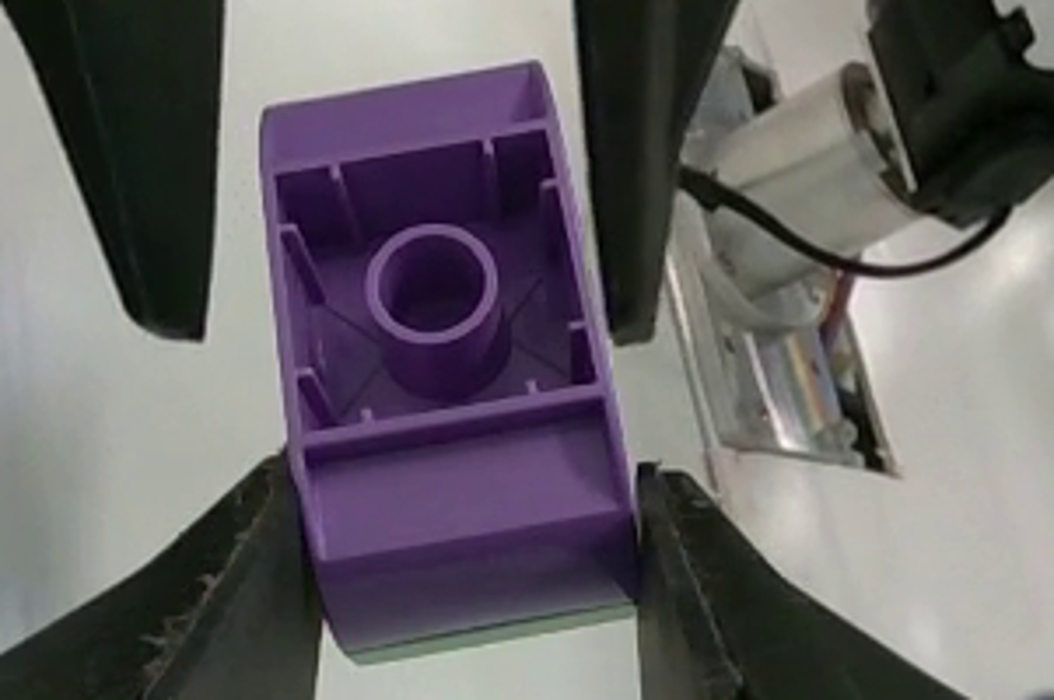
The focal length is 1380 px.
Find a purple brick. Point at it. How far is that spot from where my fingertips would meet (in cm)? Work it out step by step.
Where the fingertips would meet: at (479, 498), depth ≈ 14.9 cm
Purple brick: at (453, 428), depth ≈ 13.4 cm
Ahead = object depth - fingertip depth = 13.4 - 14.9 = -1.5 cm
Right of the fingertips ≈ -0.2 cm
Down from the fingertips ≈ -0.9 cm
Straight-line distance = √(ahead² + right² + down²) = √((-1.5)² + (-0.2)² + (-0.9)²) = 1.8 cm
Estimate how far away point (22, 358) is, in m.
0.304
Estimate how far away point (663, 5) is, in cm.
15.2
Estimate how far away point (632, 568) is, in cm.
14.0
